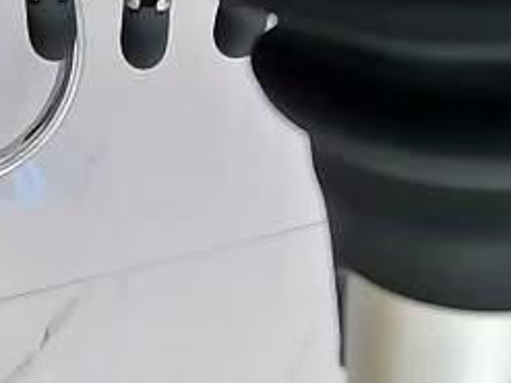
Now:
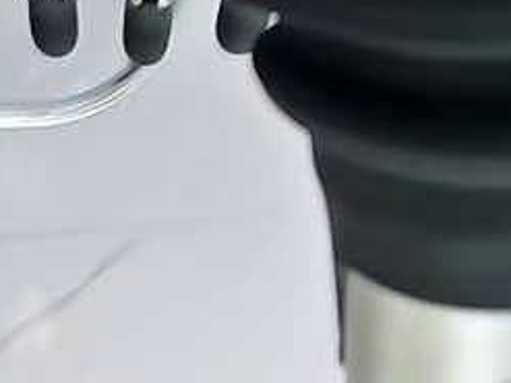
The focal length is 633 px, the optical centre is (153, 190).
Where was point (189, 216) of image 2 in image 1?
[129, 267]
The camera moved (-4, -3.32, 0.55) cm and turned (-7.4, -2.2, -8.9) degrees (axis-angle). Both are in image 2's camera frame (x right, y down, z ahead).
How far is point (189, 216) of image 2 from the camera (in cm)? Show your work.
Same point in image 1: (129, 267)
Lens distortion: small
Without the rotation = (129, 267) rotated by (7.4, 2.2, 8.9) degrees = (148, 182)
Disparity in x = 148 - 189 = -41 px
Pixels from centre = 148 - 153 = -5 px
Depth = (focal length * move right - pixels from centre * move ahead) / disparity = (633 * (-4) - (-5) * 0.55) / (-41) = (-2532 - (-2.75)) / (-41) = -2529.25 / (-41) = 61.7 cm
